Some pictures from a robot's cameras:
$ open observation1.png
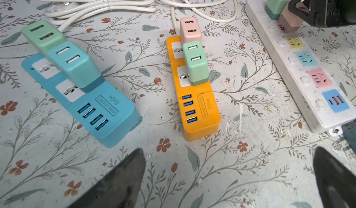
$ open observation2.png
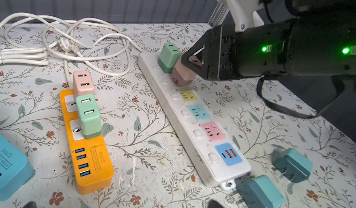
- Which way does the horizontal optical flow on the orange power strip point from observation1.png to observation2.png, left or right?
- left
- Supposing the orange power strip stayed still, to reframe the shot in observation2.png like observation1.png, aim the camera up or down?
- down
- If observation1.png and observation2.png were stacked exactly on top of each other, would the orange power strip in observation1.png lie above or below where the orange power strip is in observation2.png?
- above
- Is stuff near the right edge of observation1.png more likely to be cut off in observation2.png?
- no
